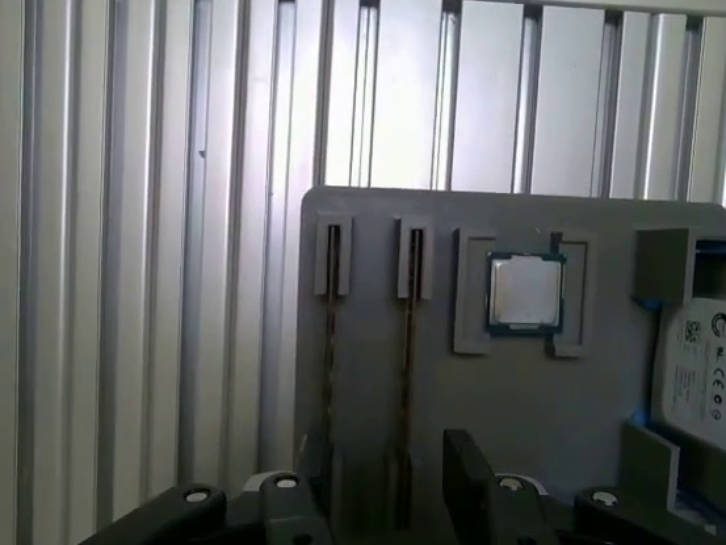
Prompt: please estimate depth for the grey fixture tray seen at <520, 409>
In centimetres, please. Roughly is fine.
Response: 25 centimetres

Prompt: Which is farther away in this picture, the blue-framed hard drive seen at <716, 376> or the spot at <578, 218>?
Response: The spot at <578, 218>

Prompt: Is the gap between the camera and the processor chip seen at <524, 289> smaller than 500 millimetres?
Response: Yes

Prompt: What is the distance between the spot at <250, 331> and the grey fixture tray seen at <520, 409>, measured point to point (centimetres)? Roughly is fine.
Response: 14 centimetres

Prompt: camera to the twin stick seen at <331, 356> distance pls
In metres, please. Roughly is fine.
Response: 0.24 metres

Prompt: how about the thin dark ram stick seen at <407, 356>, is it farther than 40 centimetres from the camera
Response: No

